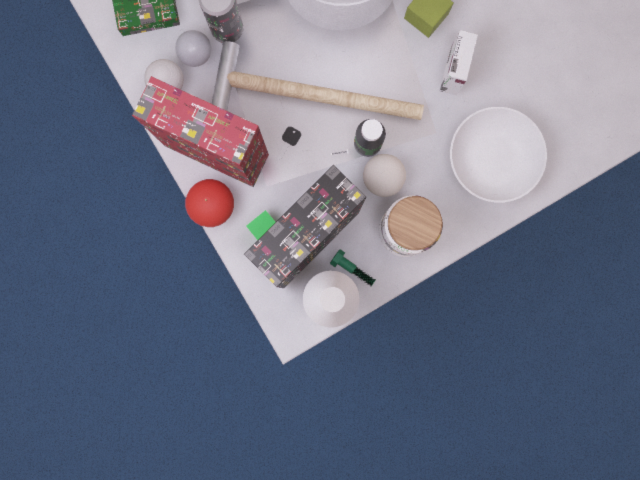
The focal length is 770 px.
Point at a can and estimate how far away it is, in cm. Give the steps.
Pixel: (223, 19)
Edge pixels: (207, 23), (239, 14)
Apparent size = √((239 − 207)² + (23 − 14)²) = 33 px
Real size ≈ 4.9 cm
Depth = focal length × real size / apparent size = 770 × 4.9 / 33 = 114.3 cm
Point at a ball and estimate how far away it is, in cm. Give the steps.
Pixel: (193, 48)
Edge pixels: (175, 48), (211, 48)
Apparent size = 211 − 175 = 36 px
Real size ≈ 5.5 cm
Depth = focal length × real size / apparent size = 770 × 5.5 / 36 = 117.6 cm
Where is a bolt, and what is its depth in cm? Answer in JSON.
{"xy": [351, 267], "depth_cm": 120.4}
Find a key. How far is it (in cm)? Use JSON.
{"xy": [289, 139], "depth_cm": 123.5}
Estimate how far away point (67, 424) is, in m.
1.90
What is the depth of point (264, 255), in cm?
100.9
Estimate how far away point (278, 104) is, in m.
1.24
